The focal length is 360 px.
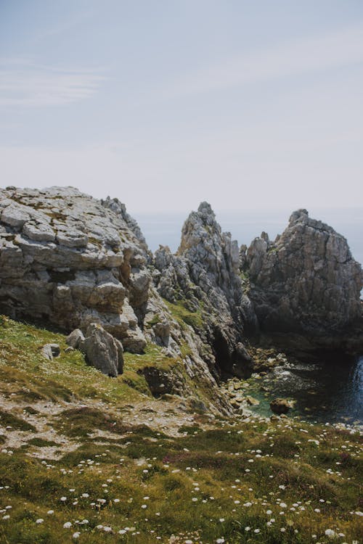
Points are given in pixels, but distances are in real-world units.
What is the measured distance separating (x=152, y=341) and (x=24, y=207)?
27.9 meters

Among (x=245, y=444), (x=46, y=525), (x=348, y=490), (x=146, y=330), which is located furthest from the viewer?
(x=146, y=330)

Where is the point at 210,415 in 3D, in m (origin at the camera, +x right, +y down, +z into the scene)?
(2.50, 12.54, 31.52)

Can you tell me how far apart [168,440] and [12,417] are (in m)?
10.9

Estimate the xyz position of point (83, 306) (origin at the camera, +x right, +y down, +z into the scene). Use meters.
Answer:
(-13.13, 4.60, 48.31)

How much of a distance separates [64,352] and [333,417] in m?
54.6

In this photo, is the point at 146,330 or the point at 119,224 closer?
the point at 146,330

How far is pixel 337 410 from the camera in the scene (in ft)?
238

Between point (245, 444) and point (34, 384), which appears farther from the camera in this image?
point (34, 384)

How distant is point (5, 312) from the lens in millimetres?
43875

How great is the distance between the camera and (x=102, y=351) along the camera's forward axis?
131 ft

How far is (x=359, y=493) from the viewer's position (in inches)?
642

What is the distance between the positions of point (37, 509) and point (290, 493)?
422 inches

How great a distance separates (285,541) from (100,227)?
51770 mm

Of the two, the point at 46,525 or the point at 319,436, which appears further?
the point at 319,436

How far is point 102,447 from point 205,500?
28.9 feet

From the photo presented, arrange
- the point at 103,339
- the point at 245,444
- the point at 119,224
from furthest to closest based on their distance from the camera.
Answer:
the point at 119,224 > the point at 103,339 > the point at 245,444

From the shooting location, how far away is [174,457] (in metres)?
20.9

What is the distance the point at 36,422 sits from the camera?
25.8 metres

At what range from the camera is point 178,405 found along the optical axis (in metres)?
34.2

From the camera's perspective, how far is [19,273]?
1791 inches

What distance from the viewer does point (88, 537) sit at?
484 inches

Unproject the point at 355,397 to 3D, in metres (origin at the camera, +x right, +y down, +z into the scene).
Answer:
(38.15, 27.48, 79.44)
